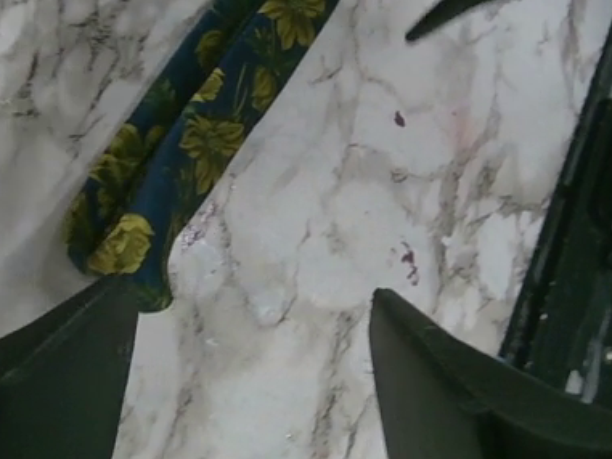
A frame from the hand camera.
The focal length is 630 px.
Which one is closer to the lens, the spot at pixel column 296, row 20 or the spot at pixel column 177, row 385, in this image? Reply in plain English. Answer: The spot at pixel column 177, row 385 is closest.
Say the depth of the spot at pixel column 68, row 411. Reply in plain English. Answer: Maybe 11.2 cm.
how far away is the spot at pixel column 204, row 270 from the camera in this shot
Reply in plain English. Answer: About 27.8 cm from the camera.
